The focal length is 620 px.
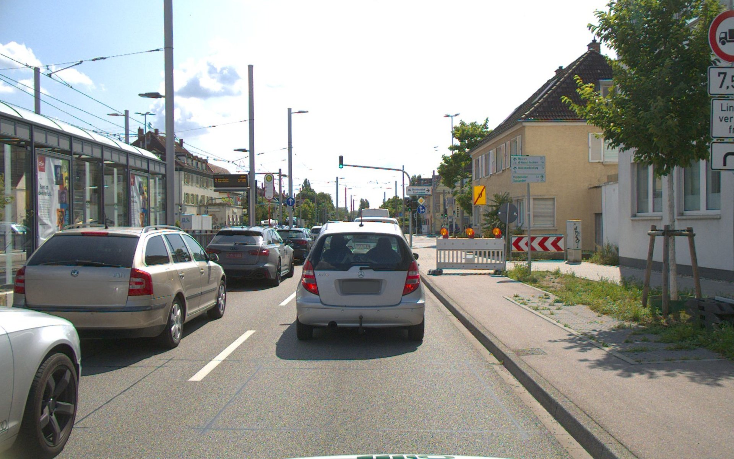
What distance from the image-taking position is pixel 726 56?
704 cm

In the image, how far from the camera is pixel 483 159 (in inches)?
1511

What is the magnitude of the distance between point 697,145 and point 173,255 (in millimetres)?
7862

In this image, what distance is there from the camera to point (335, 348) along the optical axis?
7.84 meters

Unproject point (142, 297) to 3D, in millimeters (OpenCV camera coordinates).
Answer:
(-2578, 759, 6914)

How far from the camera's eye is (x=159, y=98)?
18099 mm

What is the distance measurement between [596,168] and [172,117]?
1984 cm

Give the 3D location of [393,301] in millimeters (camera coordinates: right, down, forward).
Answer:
(257, 925, 7856)

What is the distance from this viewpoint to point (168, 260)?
304 inches

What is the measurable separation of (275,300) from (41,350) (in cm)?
913

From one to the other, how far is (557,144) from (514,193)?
3.28 metres

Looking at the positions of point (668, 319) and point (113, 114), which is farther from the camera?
point (113, 114)

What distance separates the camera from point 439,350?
8.03 meters

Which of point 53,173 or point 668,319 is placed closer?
point 668,319

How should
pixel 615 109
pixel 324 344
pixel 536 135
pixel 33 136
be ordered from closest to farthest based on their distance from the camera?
pixel 324 344 < pixel 615 109 < pixel 33 136 < pixel 536 135

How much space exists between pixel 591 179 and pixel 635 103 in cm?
2085

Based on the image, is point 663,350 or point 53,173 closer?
point 663,350

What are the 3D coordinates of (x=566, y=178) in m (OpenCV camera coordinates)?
(9.16, -2.16, 29.22)

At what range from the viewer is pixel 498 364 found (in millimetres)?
7054

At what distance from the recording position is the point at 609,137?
9.91 meters

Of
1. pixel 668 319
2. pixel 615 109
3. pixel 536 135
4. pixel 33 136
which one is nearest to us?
pixel 668 319

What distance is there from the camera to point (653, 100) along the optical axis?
8828 mm

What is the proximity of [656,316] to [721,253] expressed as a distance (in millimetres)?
6831
